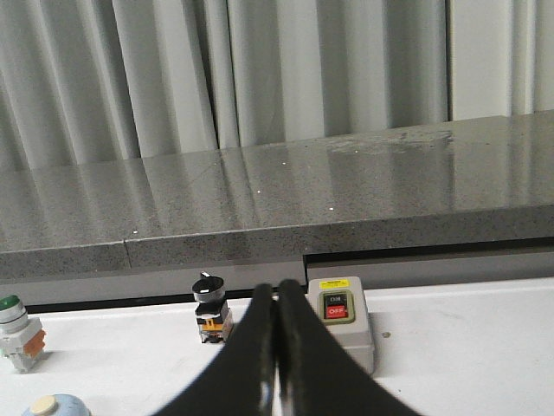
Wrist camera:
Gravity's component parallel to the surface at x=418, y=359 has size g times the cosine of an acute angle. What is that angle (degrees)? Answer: about 90 deg
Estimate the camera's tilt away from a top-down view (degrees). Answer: about 71 deg
